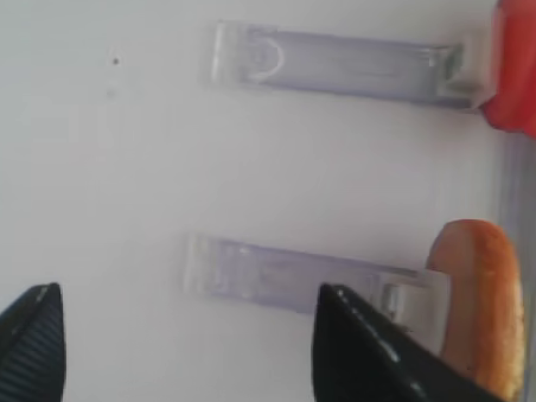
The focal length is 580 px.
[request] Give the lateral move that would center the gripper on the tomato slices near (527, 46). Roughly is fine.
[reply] Right 0.16 m.
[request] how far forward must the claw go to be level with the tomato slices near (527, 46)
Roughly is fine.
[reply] 0.17 m.
